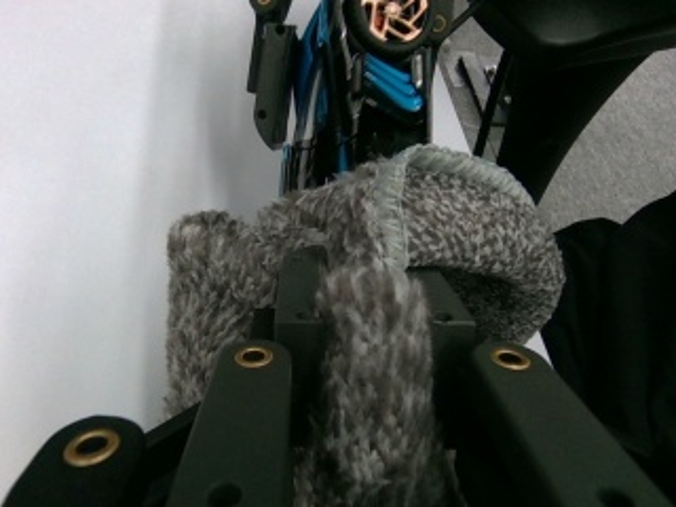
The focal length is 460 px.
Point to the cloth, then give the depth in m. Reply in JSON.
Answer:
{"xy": [478, 227], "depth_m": 0.098}

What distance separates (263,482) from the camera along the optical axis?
0.156 ft

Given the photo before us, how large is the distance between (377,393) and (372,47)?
4.15 inches

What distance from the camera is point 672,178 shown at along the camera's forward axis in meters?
1.244

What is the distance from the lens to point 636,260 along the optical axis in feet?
1.048

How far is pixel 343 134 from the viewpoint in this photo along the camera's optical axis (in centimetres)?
14.5

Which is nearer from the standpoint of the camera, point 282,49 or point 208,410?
point 208,410

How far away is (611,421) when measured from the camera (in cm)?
25.7

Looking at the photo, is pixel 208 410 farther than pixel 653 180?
No

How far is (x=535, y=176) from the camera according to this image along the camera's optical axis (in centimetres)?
44.2

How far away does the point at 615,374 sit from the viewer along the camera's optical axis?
0.269 meters

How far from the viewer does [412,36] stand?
139 mm

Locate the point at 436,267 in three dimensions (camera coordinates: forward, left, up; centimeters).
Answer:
(9.6, -2.0, -0.3)

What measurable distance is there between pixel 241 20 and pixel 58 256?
0.622ft

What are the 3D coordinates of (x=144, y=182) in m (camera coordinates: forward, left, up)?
(0.211, 0.092, 0.034)

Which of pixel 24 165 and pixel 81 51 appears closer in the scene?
pixel 24 165

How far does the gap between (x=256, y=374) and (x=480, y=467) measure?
3.5 cm

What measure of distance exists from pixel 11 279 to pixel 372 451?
176mm
